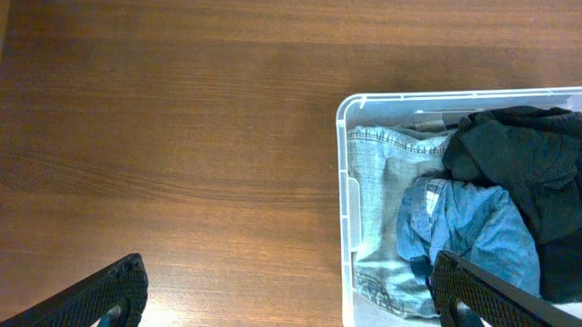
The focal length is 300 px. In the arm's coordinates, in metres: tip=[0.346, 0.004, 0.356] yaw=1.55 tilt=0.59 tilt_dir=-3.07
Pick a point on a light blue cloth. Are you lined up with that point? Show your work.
Light blue cloth: pixel (459, 217)
Where the gripper would land: (305, 217)
Offset right in the image: about 0.170 m
Offset up in the image: about 0.008 m
Image right, in the arm's axes = (cos(yaw), sin(yaw)) = (cos(1.55), sin(1.55)) = (0.021, 1.000)
Image up, in the arm's axes = (-sin(yaw), cos(yaw)) = (-1.000, 0.021)
Move = offset right * image right + offset up * image up = 0.170 * (0.021, 1.000) + 0.008 * (-1.000, 0.021) = (-0.004, 0.170) m
New position = tip + move = (0.346, 0.004) + (-0.004, 0.170) = (0.342, 0.174) m
Length of the move = sqrt((-0.004)^2 + 0.170^2) = 0.170 m
Lined up (within 0.02 m)? 0.170 >= 0.02, so no
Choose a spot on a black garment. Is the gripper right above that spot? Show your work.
Black garment: pixel (516, 144)
Where the gripper would land: (305, 217)
Offset right in the image: about 0.224 m
Offset up in the image: about 0.085 m
Image right, in the arm's axes = (cos(yaw), sin(yaw)) = (cos(1.55), sin(1.55)) = (0.021, 1.000)
Image up, in the arm's axes = (-sin(yaw), cos(yaw)) = (-1.000, 0.021)
Move = offset right * image right + offset up * image up = 0.224 * (0.021, 1.000) + 0.085 * (-1.000, 0.021) = (-0.080, 0.226) m
New position = tip + move = (0.346, 0.004) + (-0.080, 0.226) = (0.266, 0.230) m
Length of the move = sqrt((-0.080)^2 + 0.226^2) = 0.240 m
Lined up (within 0.02 m)? 0.240 >= 0.02, so no
